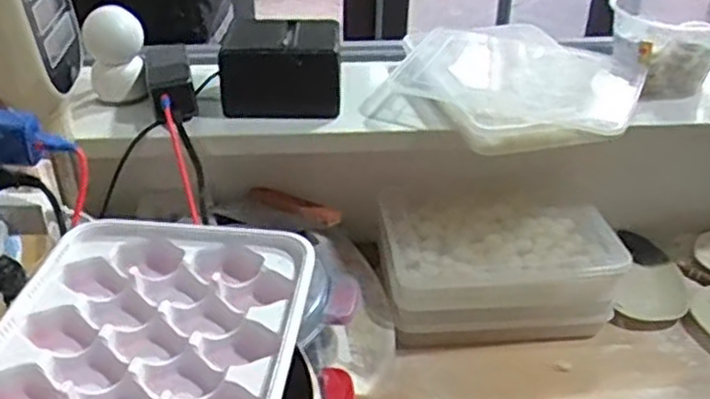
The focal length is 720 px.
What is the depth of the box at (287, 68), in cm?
91.5
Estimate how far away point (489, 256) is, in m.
0.908
